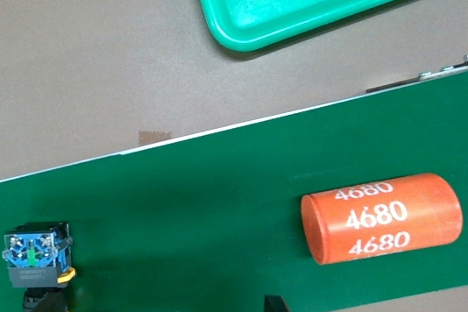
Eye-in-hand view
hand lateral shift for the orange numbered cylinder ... Right by 14cm
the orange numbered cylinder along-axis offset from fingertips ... 4cm
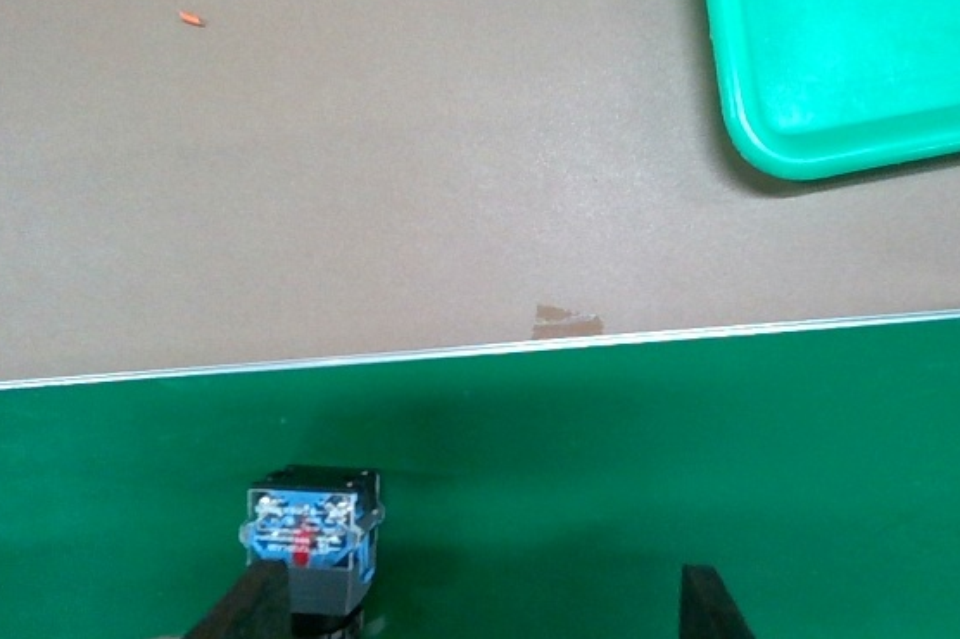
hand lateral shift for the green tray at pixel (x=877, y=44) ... Right by 15cm
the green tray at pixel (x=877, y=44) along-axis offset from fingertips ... 13cm
